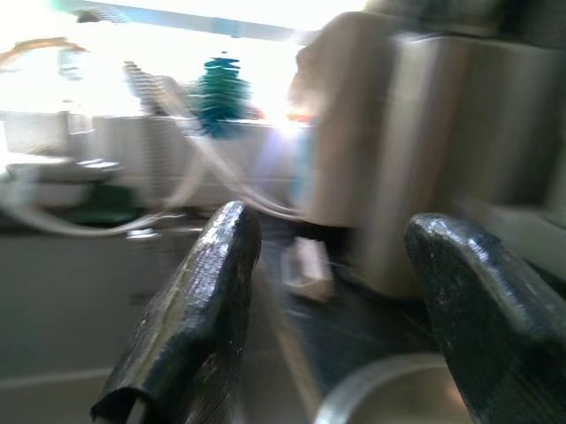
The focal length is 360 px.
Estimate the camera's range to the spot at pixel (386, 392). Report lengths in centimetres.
18.4 cm
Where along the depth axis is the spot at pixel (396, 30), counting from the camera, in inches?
12.5 in
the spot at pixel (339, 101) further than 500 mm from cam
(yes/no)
No
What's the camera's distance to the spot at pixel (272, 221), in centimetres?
46.8 cm
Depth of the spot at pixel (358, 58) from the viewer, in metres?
0.347 m
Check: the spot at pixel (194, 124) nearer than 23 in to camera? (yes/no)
Yes
